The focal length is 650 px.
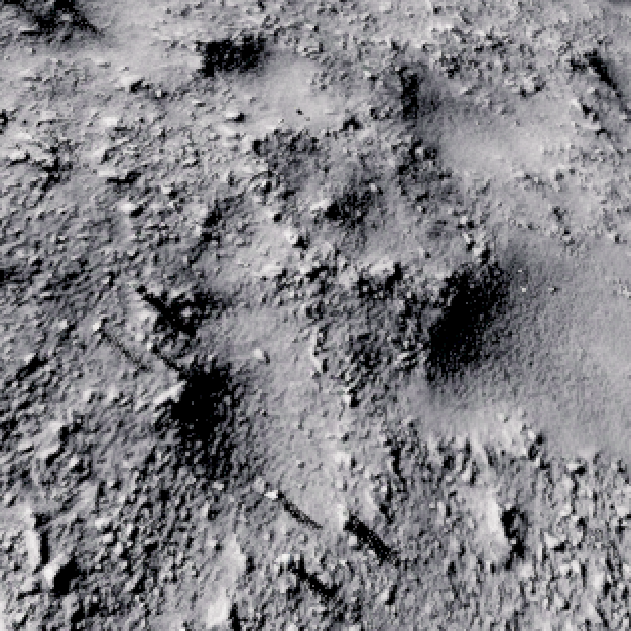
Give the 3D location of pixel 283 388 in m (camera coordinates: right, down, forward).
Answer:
(-0.13, 0.25, 2.30)

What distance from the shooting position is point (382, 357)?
2.59 m

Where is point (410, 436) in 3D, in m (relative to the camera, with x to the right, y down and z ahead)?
(0.32, 0.43, 2.41)

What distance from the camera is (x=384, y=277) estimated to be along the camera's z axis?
114 inches

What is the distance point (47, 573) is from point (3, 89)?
2078 mm

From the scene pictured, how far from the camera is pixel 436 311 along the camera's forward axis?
9.50ft

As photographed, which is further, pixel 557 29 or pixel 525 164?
pixel 557 29

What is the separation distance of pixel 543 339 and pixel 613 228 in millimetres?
1238

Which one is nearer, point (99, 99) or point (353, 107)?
point (99, 99)

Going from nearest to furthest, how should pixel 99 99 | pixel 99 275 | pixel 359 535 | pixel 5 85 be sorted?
pixel 359 535 → pixel 99 275 → pixel 5 85 → pixel 99 99

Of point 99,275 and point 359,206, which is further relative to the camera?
point 359,206

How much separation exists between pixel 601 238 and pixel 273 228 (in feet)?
6.54

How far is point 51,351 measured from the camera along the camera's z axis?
6.51 feet

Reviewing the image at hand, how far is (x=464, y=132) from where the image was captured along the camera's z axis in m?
4.02

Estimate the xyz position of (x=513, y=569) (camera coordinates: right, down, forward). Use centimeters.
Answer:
(62, 82, 227)

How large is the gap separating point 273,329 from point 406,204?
1.21 metres

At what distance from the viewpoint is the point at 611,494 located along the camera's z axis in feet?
8.72

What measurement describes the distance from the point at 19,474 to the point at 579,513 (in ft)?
6.41

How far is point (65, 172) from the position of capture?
98.0 inches

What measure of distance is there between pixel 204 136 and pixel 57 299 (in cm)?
125

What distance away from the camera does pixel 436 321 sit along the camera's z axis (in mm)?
2857

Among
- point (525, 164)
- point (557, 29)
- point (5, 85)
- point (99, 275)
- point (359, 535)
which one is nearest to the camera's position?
point (359, 535)

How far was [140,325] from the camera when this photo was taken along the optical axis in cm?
220
